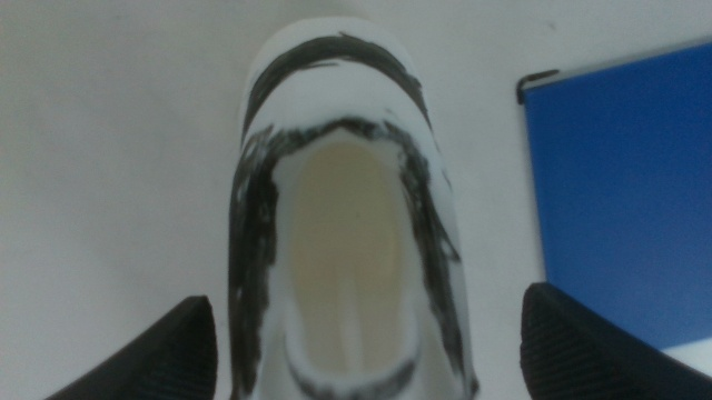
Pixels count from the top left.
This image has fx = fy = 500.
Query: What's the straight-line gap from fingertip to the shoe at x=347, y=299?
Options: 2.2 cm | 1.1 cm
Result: 2.2 cm
